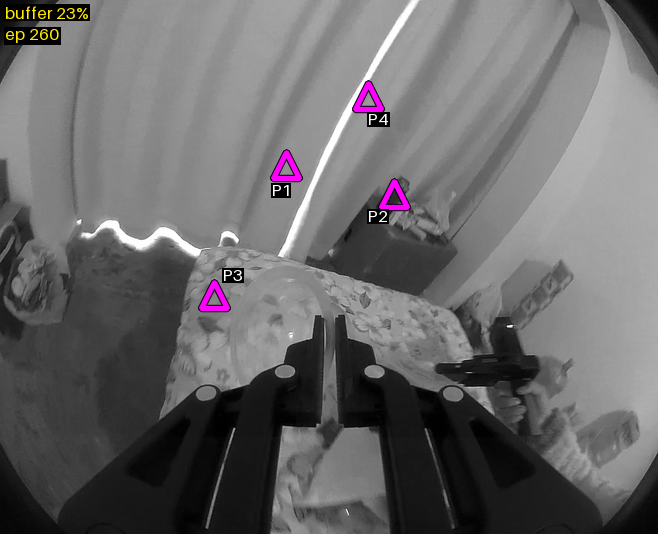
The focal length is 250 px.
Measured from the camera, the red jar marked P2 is 112.2 centimetres away.
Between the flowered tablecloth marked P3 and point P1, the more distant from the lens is point P1.
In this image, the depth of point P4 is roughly 79.5 centimetres.
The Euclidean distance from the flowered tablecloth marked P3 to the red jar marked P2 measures 98.9 centimetres.
